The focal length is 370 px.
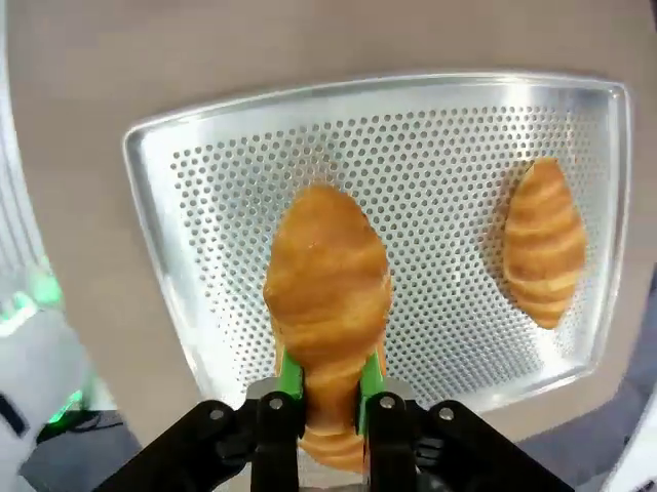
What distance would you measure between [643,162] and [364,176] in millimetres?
284

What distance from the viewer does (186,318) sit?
27.9 cm

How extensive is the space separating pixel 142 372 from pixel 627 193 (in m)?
0.477

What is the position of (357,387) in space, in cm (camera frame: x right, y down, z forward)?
(0.9, 4.5, 11.8)

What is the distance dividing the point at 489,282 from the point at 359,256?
0.216 metres

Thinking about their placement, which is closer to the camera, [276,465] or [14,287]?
[276,465]

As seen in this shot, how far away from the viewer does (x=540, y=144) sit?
25.2cm

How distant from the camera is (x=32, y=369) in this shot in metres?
0.327

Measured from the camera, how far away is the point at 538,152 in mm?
253

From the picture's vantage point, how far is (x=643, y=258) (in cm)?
30.1

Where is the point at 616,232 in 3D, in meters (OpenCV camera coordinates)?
(0.274, -0.020, 0.281)

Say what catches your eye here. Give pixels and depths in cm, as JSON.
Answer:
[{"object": "tray", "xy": [411, 155], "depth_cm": 24.8}, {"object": "croissant", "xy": [329, 287], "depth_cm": 11.5}]

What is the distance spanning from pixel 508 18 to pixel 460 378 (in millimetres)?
314

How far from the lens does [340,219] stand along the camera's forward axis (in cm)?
11.8

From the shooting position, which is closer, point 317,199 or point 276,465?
point 276,465

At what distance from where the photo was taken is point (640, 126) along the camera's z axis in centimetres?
24.9

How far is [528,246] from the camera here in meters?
0.244

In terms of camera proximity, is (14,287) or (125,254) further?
(14,287)
